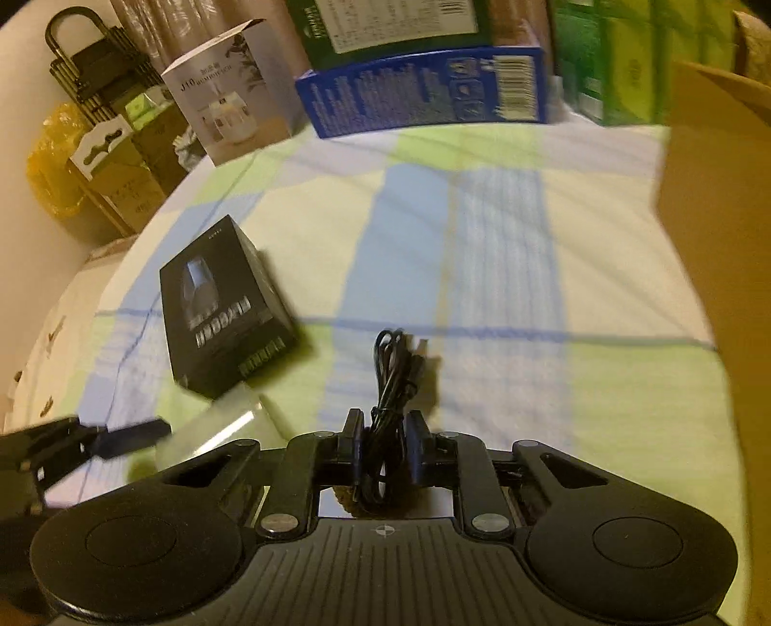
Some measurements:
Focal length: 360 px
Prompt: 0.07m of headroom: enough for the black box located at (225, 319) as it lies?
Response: Yes.

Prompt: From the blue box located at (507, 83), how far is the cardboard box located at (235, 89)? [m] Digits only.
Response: 0.335

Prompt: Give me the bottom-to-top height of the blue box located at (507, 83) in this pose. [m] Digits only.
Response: 0.082

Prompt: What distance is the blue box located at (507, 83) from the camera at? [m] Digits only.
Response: 0.285

